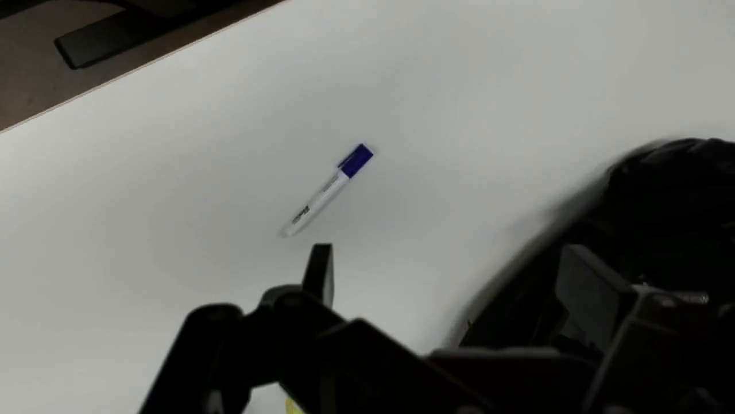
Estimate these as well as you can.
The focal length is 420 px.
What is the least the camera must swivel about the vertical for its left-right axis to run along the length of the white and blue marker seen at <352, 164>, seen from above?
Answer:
45 degrees
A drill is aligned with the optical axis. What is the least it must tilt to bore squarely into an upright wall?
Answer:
68 degrees
